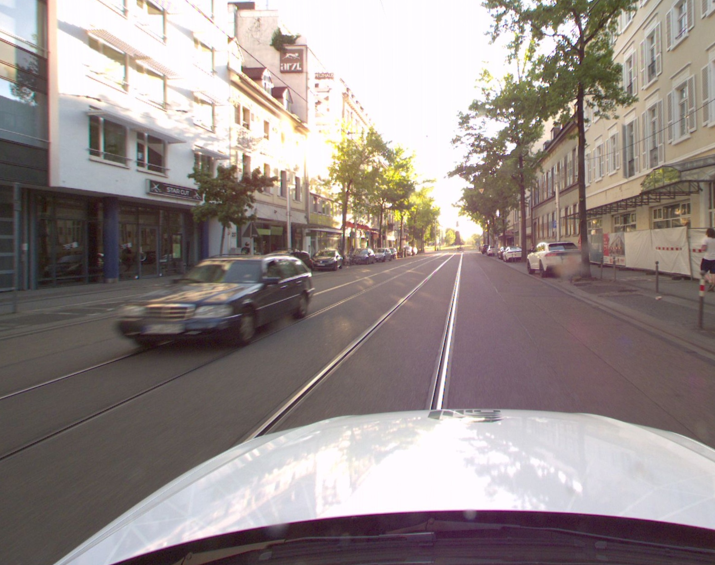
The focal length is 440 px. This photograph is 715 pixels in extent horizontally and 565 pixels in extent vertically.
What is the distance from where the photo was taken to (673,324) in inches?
291

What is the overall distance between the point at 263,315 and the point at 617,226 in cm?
2355

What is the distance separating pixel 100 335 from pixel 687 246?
1704cm

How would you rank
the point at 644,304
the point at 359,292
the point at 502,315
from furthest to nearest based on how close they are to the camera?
the point at 359,292
the point at 644,304
the point at 502,315

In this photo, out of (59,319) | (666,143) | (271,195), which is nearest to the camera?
(59,319)

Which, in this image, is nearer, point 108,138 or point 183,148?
point 108,138

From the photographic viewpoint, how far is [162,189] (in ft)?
73.5

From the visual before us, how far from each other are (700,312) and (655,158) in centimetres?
1355

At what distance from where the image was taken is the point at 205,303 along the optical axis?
776cm

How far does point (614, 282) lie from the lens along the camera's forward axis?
48.3ft

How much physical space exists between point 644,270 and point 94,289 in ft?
76.4

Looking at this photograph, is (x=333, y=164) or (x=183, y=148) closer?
(x=183, y=148)

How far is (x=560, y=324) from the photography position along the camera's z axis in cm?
800

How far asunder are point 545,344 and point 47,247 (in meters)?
19.1

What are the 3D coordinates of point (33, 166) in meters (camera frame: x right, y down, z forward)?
(-10.41, -3.91, 17.33)

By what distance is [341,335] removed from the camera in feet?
26.3

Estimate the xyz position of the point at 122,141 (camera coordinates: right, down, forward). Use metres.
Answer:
(-9.44, -5.90, 20.77)

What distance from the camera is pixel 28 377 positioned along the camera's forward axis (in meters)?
6.60

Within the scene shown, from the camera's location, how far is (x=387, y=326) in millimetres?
8597

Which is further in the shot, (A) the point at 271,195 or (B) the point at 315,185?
(B) the point at 315,185

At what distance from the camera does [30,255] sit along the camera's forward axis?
18605 mm

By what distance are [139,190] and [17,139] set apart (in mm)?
4721

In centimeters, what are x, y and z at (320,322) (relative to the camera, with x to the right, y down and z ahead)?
(-62, 77, 933)
